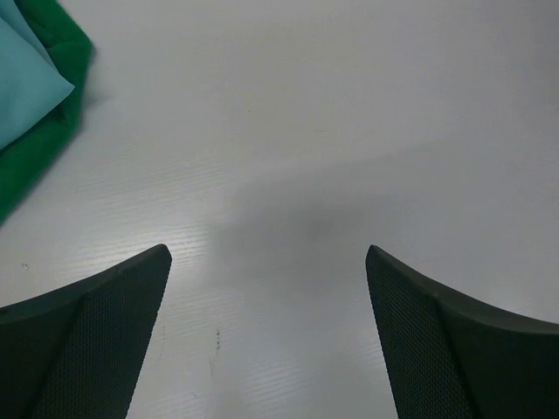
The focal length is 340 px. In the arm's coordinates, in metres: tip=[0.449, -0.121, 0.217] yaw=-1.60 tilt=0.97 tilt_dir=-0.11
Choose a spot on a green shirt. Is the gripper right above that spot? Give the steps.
Green shirt: pixel (48, 131)
Going straight down, the gripper lands at: (250, 245)
Offset right in the picture ≈ -0.188 m
Offset up in the picture ≈ 0.103 m
Picture right, in the arm's axes = (cos(yaw), sin(yaw)) = (cos(-1.60), sin(-1.60)) = (-0.029, -1.000)
Picture up, in the arm's axes = (-sin(yaw), cos(yaw)) = (1.000, -0.029)
Move = offset right × picture right + offset up × picture up = -0.188 × (-0.029, -1.000) + 0.103 × (1.000, -0.029) = (0.108, 0.185) m
Goal = tip + move = (0.449, -0.121) + (0.108, 0.185) = (0.557, 0.064) m
Length of the move = √(0.108² + 0.185²) = 0.214 m
Lined up (within 0.02 m)? 0.214 ≥ 0.02, so no
